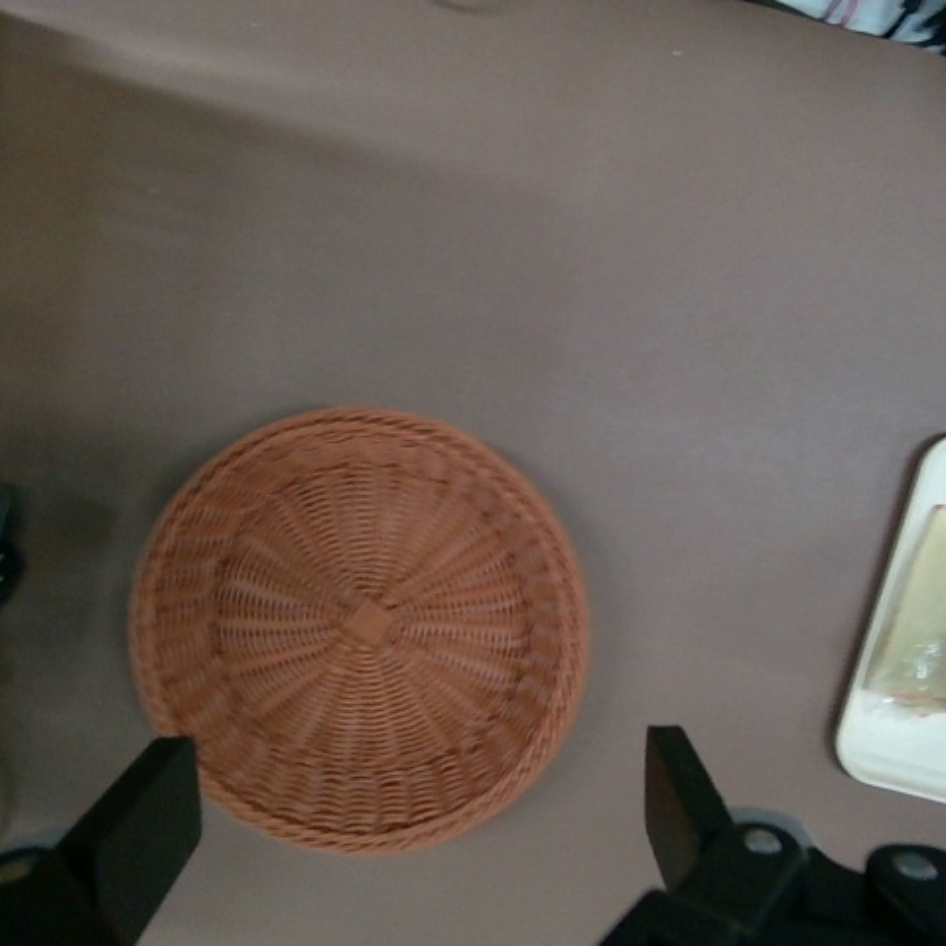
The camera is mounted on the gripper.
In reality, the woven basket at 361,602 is 293 mm wide.
